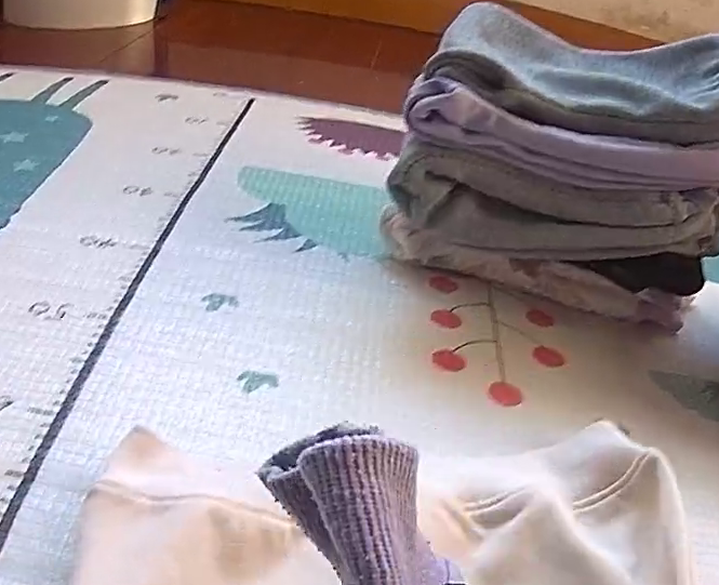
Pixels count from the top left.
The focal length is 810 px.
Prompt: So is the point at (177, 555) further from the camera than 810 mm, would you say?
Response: no

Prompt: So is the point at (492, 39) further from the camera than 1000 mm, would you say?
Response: no

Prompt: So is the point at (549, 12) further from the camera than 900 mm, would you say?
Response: yes

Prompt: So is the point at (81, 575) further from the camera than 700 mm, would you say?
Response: no

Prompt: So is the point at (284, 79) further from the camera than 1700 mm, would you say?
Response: no

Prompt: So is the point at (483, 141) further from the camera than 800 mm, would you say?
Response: no

